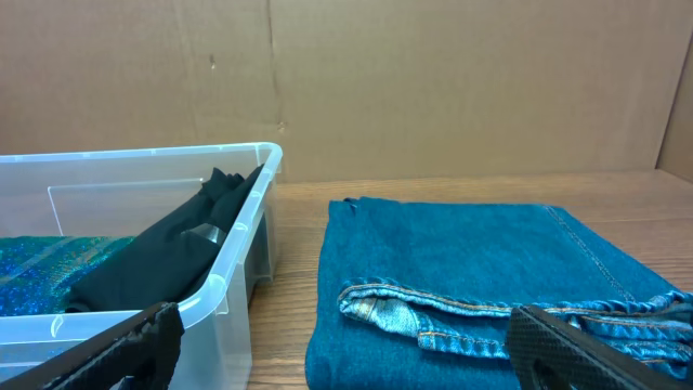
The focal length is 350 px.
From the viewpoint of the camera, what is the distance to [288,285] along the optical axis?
1.270ft

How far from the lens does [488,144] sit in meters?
0.618

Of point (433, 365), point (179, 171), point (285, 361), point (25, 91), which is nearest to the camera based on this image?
point (433, 365)

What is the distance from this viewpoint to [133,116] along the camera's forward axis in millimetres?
600

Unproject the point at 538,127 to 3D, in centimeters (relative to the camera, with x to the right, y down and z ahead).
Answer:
(33.9, -11.5, 60.6)

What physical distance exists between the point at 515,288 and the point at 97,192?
47.0cm

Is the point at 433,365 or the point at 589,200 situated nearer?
the point at 433,365

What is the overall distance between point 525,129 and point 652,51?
0.220 meters

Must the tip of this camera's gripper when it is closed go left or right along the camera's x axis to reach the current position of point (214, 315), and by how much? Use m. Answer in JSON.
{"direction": "left", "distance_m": 0.075}

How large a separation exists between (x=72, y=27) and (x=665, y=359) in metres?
0.807

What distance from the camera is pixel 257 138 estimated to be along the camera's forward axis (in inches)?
24.21

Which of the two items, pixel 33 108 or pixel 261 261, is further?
pixel 33 108

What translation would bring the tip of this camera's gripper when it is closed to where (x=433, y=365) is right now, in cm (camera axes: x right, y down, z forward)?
(6.4, 8.7, 15.2)

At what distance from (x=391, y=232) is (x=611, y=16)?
0.512m

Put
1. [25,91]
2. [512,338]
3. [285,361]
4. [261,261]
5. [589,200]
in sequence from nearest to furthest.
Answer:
[512,338], [285,361], [261,261], [589,200], [25,91]

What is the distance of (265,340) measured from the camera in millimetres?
320

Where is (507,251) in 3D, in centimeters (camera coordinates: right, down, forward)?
(16.4, 5.8, 34.9)

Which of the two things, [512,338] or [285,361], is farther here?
[285,361]

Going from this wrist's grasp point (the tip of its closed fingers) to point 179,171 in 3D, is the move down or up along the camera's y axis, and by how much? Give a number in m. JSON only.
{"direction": "up", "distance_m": 0.061}

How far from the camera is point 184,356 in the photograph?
0.638 feet

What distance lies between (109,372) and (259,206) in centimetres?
21.5

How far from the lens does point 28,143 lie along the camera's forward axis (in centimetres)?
61.9

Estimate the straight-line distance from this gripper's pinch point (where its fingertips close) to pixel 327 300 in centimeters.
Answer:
20.9

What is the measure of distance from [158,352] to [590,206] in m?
0.598

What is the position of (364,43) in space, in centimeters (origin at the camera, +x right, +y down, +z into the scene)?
(3.3, -23.7, 55.5)

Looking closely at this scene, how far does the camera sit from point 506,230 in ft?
1.285

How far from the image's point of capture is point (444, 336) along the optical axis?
25.3 centimetres
